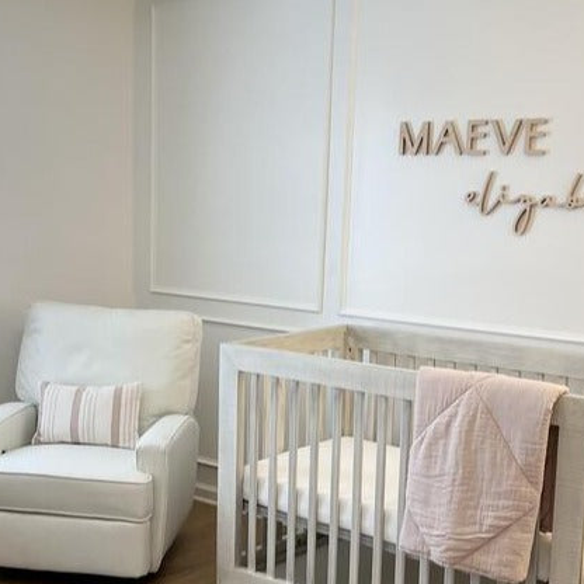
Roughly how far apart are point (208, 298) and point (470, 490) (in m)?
2.01

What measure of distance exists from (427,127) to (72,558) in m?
2.04

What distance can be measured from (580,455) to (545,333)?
87 cm

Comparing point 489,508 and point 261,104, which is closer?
point 489,508

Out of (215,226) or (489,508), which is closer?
(489,508)

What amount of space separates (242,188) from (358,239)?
67 centimetres

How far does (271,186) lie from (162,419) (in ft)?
3.70

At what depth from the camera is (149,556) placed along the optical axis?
3236 millimetres

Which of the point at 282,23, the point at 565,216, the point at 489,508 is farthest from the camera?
the point at 282,23

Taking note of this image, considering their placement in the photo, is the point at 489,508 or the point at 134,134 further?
the point at 134,134

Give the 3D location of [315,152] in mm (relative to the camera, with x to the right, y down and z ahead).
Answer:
(100, -602, 3846)

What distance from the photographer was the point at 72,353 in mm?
3750

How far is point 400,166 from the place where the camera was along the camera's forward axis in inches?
141

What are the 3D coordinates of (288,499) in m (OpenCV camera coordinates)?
(-0.01, 0.68, 3.05)

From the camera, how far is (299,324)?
13.0ft

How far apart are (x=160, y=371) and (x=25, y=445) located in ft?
1.98

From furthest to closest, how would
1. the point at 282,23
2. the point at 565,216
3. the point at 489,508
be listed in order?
the point at 282,23, the point at 565,216, the point at 489,508

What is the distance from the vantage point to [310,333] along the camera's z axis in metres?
3.52

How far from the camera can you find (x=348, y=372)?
2871 millimetres

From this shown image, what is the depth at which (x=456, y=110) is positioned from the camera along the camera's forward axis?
11.2 feet

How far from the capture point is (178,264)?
14.4 ft

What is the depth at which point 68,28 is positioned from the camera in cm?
410

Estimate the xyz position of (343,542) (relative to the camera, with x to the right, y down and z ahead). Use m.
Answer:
(0.19, 0.93, 3.45)
